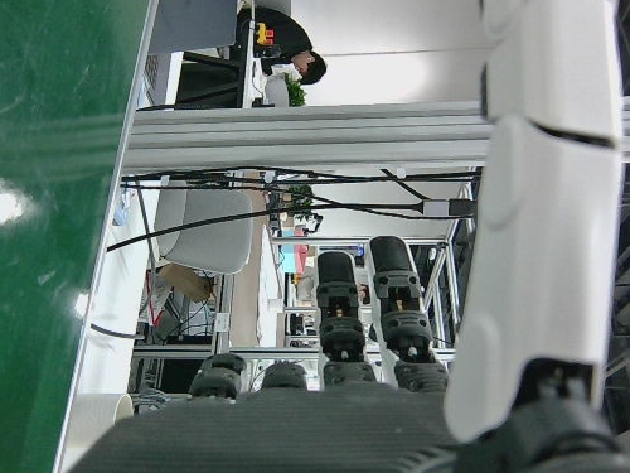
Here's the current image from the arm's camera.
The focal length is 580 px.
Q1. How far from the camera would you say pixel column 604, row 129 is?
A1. 106mm

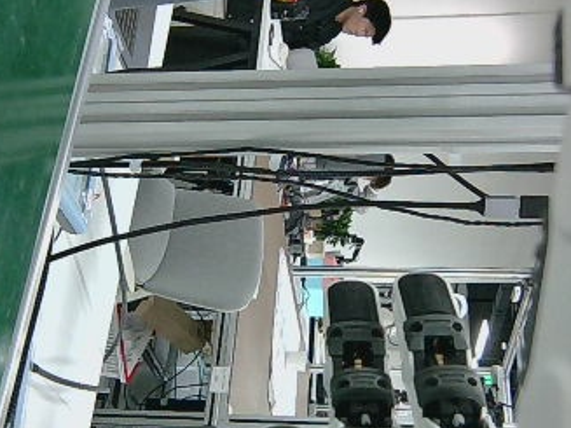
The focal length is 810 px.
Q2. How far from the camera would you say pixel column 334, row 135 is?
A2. 581mm

